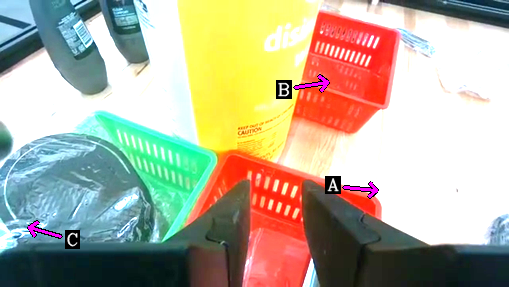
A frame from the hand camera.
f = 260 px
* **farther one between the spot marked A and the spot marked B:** spot marked B
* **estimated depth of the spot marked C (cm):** 15.0
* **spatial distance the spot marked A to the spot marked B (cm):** 15.8
